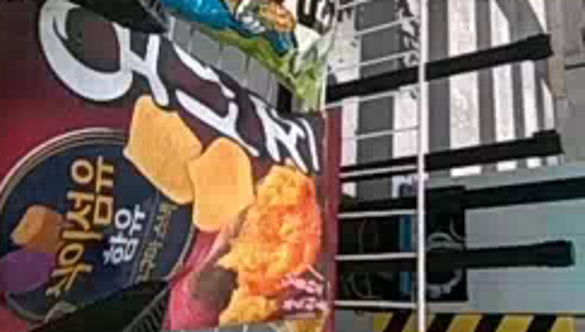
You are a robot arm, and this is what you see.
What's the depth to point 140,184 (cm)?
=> 19.6 cm
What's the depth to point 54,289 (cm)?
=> 17.6 cm
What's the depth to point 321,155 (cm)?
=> 30.4 cm
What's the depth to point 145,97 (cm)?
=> 20.0 cm
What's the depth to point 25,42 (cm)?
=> 16.7 cm
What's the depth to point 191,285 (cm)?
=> 22.7 cm
